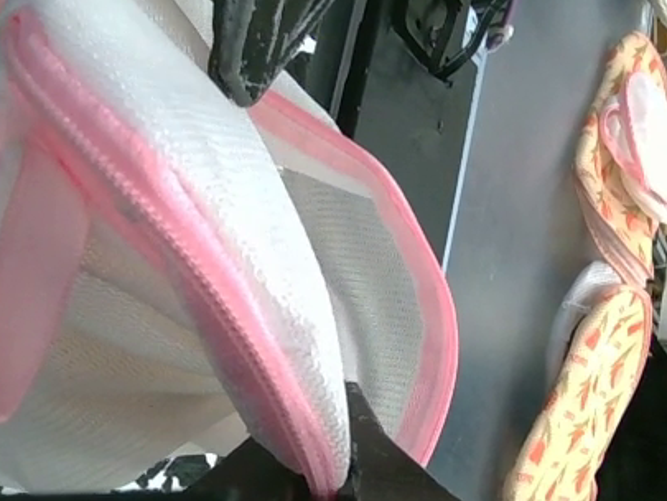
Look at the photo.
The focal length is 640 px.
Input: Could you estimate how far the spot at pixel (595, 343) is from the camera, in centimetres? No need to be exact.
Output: 58 cm.
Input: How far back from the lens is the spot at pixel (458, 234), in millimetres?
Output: 460 mm.
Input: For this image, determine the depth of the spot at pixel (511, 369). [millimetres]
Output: 546 mm.
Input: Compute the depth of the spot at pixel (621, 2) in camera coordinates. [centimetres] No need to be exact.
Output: 76 cm.
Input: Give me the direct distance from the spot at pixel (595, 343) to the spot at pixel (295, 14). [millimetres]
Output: 538 mm.
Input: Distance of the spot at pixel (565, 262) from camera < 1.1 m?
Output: Yep.
